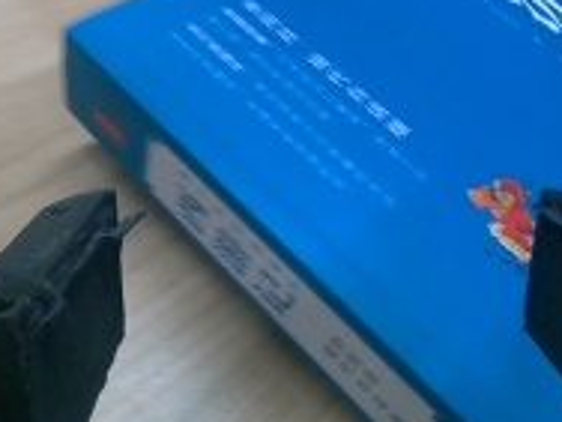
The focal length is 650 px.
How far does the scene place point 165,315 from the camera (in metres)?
0.163

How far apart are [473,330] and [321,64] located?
0.075m

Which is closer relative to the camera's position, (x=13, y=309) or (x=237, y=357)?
(x=13, y=309)

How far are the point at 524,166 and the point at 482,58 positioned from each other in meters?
0.038

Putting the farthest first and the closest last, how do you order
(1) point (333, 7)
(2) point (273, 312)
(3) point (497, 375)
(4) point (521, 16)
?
(4) point (521, 16) → (1) point (333, 7) → (2) point (273, 312) → (3) point (497, 375)

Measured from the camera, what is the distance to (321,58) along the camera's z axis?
0.541ft

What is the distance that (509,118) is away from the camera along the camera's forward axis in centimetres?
16.9

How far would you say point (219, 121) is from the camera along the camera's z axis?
145 millimetres

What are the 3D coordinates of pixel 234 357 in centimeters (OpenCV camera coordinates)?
(-1.2, 3.6, 16.1)

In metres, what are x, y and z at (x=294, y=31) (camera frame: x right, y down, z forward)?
(0.003, -0.047, 0.169)

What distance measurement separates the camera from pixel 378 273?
0.433 ft

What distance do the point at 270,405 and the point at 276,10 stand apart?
10.1 cm

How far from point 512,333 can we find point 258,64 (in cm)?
8.4

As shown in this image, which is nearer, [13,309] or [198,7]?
[13,309]

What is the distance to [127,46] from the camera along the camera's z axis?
0.151 metres

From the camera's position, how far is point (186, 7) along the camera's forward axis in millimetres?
164

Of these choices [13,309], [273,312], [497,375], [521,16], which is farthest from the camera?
[521,16]

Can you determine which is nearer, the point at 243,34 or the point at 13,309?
the point at 13,309

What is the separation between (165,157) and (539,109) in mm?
100

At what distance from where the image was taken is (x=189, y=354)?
0.158 meters

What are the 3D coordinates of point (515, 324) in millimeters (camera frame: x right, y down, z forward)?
(47, 23, 133)

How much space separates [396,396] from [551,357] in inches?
1.66

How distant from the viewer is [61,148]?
183 millimetres
